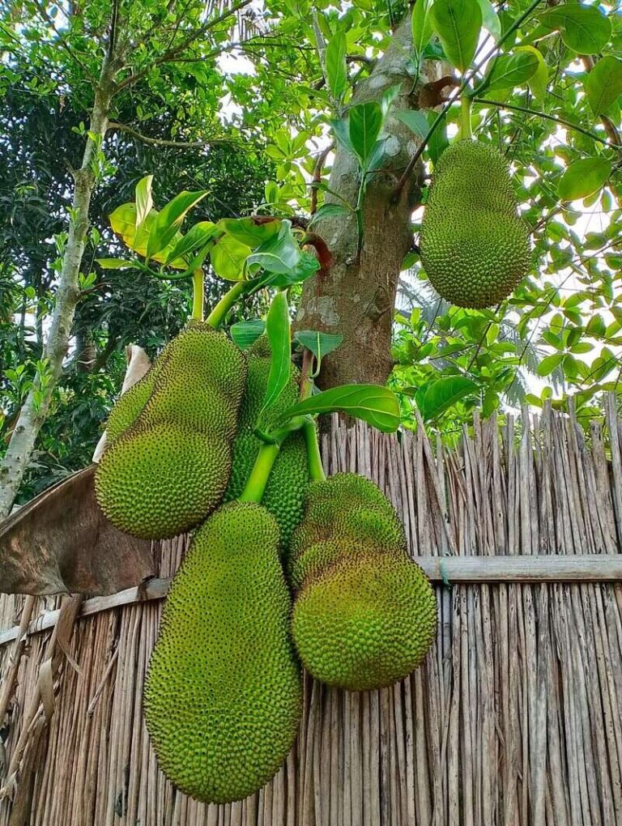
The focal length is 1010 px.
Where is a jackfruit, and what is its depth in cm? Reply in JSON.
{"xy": [226, 661], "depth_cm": 126.6}
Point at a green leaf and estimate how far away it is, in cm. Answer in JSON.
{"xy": [354, 405], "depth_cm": 152.8}
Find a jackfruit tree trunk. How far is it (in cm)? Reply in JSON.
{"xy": [381, 245], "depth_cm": 190.5}
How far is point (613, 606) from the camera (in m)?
1.495
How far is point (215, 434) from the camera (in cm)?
148.8
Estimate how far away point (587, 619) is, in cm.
149.6
